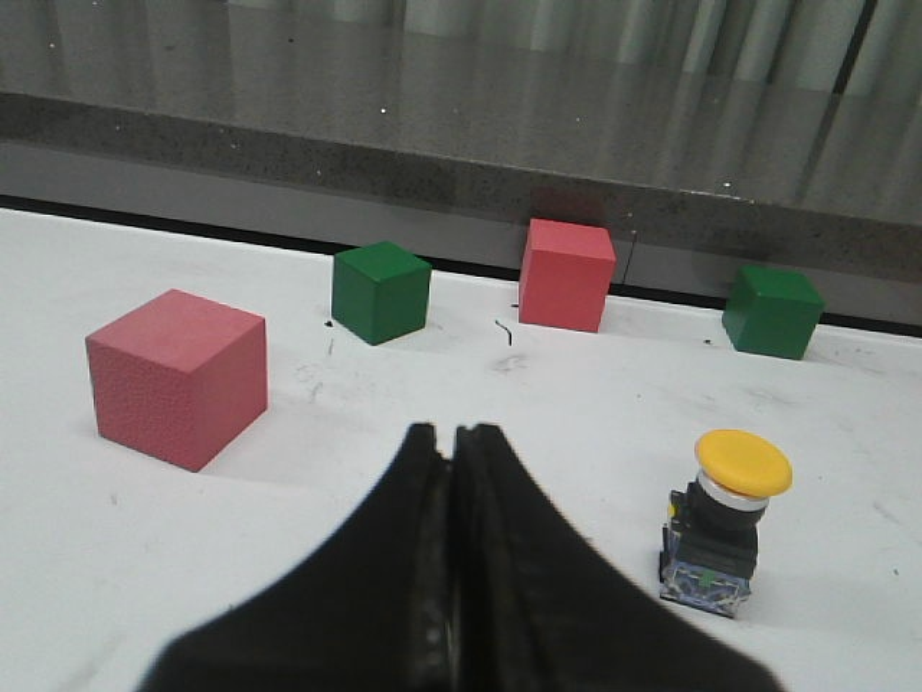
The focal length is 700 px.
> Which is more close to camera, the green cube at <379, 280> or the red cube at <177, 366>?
The red cube
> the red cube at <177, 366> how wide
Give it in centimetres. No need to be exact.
Approx. 9 centimetres
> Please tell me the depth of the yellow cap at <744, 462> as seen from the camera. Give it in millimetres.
Approx. 286 millimetres
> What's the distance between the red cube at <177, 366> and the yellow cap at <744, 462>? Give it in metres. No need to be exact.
Approx. 0.25 metres
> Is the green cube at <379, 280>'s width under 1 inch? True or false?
False
